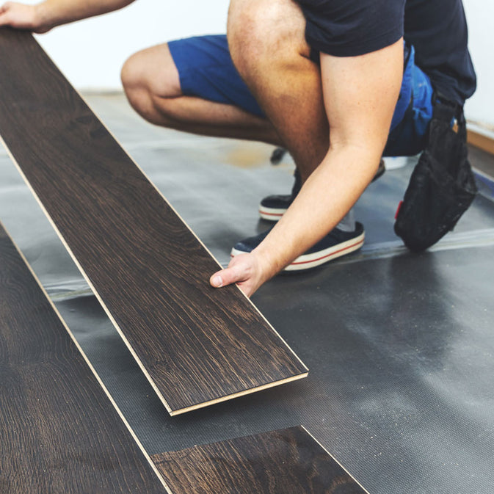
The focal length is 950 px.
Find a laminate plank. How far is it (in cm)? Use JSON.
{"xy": [122, 230], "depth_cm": 159.0}
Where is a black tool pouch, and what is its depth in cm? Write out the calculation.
Pixel: (437, 180)
Edge pixels: (419, 250), (456, 103)
Size in the image = sqrt((456 - 419)**2 + (250 - 103)**2) = 152 px
True size ~ 28.4 cm
Distance from the camera = focal length * true size / size in the image = 950 * 28.4 / 152 = 177.5 cm
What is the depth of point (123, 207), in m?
1.642
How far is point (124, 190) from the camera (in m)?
1.684
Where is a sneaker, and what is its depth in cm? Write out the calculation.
Pixel: (315, 252)
Edge pixels: (231, 253), (362, 244)
Size in the image = sqrt((362 - 231)**2 + (253 - 244)**2) = 131 px
True size ~ 24.8 cm
Distance from the camera = focal length * true size / size in the image = 950 * 24.8 / 131 = 179.8 cm
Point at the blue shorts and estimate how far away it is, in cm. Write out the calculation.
Pixel: (230, 89)
Edge pixels: (176, 64), (430, 118)
Size in the image = sqrt((430 - 176)**2 + (118 - 64)**2) = 260 px
True size ~ 51.7 cm
Distance from the camera = focal length * true size / size in the image = 950 * 51.7 / 260 = 188.9 cm
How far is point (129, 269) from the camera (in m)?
1.510
